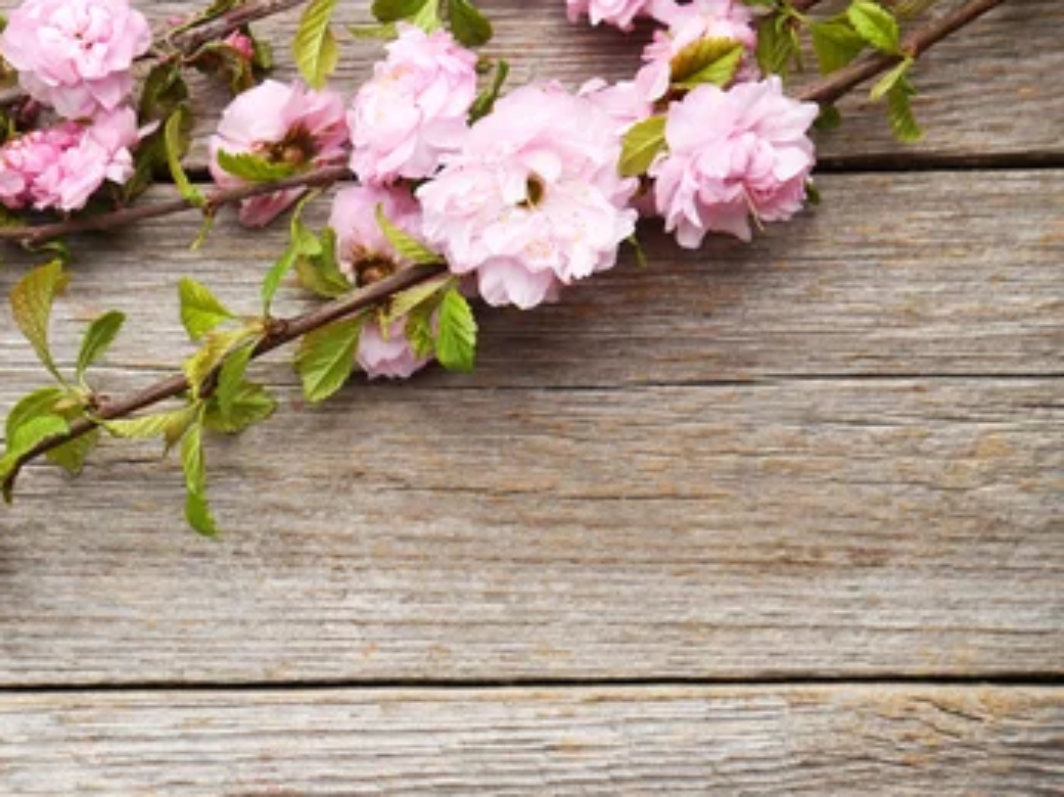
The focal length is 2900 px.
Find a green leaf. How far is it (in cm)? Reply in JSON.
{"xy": [38, 308], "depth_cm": 49.7}
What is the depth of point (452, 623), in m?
0.52
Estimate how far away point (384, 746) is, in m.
0.52
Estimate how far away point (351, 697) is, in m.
0.52
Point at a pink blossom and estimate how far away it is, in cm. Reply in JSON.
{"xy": [532, 197], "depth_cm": 49.4}
